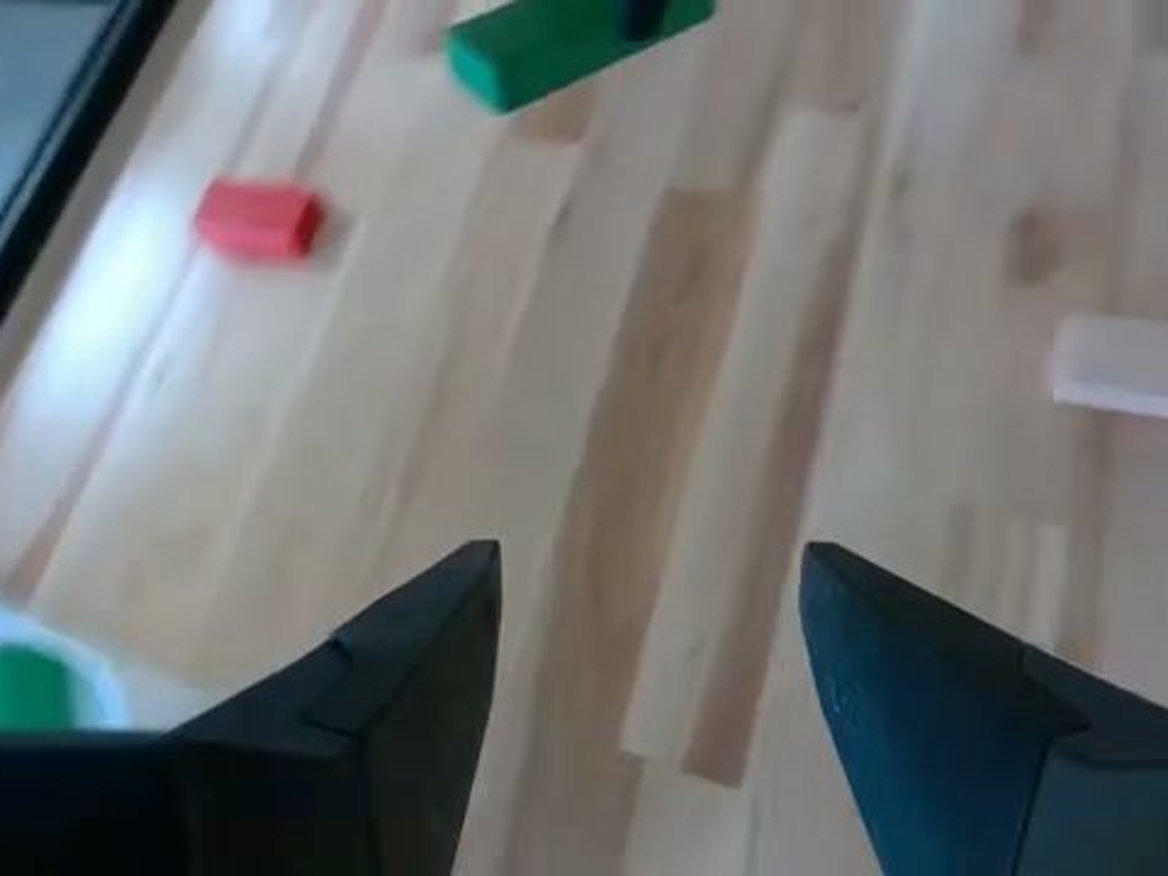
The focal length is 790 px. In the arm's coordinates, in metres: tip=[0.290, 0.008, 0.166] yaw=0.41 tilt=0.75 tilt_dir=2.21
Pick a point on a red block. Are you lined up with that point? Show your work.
Red block: pixel (259, 217)
Where the gripper would land if it went straight down: (733, 689)
Error right in the image ≈ -0.207 m
Error up in the image ≈ 0.218 m
Image right, in the arm's axes = (cos(yaw), sin(yaw)) = (cos(0.41), sin(0.41)) = (0.917, 0.399)
Image up, in the arm's axes = (-sin(yaw), cos(yaw)) = (-0.399, 0.917)
Move = error right * image right + error up * image up = -0.207 * (0.917, 0.399) + 0.218 * (-0.399, 0.917) = (-0.277, 0.117) m
Target = tip + move = (0.290, 0.008) + (-0.277, 0.117) = (0.013, 0.125) m
Distance to move = sqrt((-0.277)^2 + 0.117^2) = 0.301 m
Lined up (within 0.02 m)? 0.301 >= 0.02, so no
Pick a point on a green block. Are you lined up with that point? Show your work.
Green block: pixel (524, 49)
Where the gripper would land if it went straight down: (733, 689)
Error right in the image ≈ -0.034 m
Error up in the image ≈ 0.143 m
Image right, in the arm's axes = (cos(yaw), sin(yaw)) = (cos(0.41), sin(0.41)) = (0.917, 0.399)
Image up, in the arm's axes = (-sin(yaw), cos(yaw)) = (-0.399, 0.917)
Move = error right * image right + error up * image up = -0.034 * (0.917, 0.399) + 0.143 * (-0.399, 0.917) = (-0.088, 0.118) m
Target = tip + move = (0.290, 0.008) + (-0.088, 0.118) = (0.202, 0.126) m
Distance to move = sqrt((-0.088)^2 + 0.118^2) = 0.147 m
Lined up (within 0.02 m)? 0.147 >= 0.02, so no
